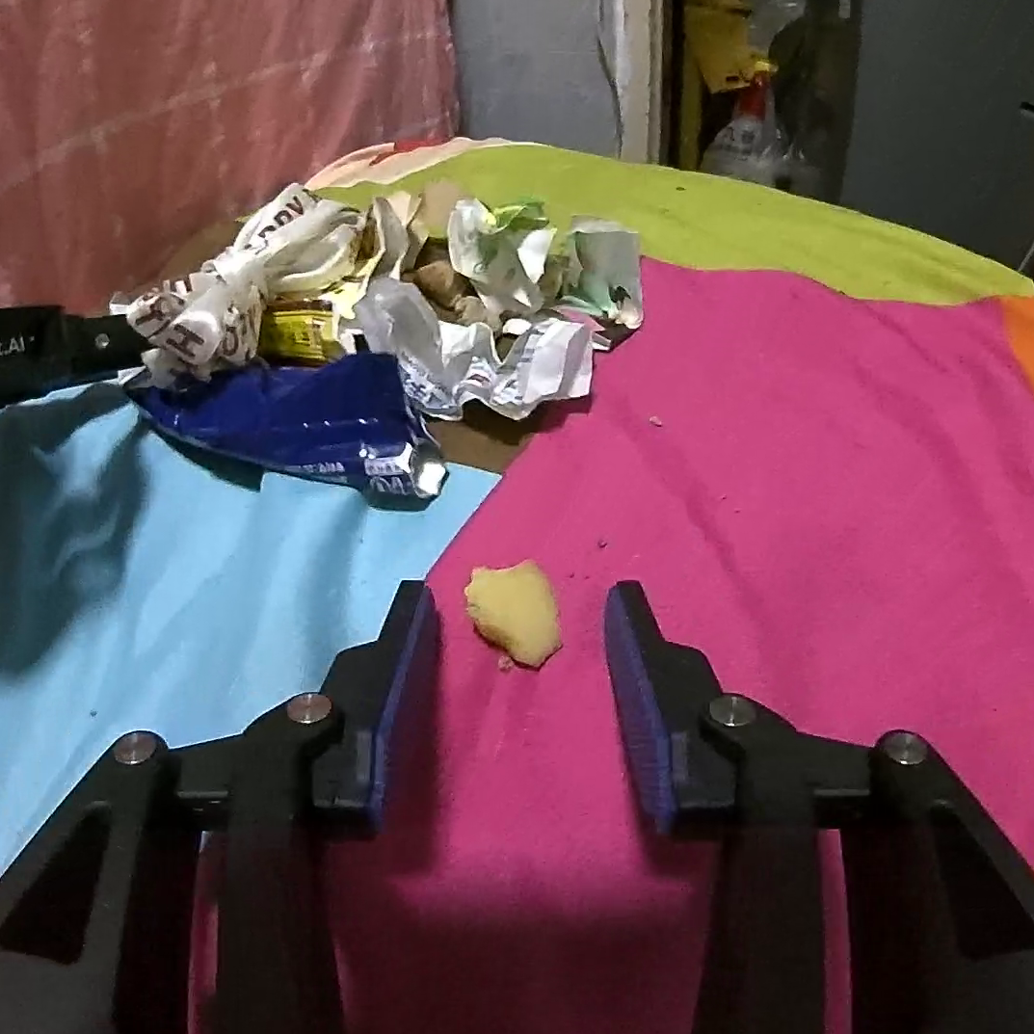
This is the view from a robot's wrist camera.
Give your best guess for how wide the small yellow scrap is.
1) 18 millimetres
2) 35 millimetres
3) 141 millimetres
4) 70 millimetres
1)
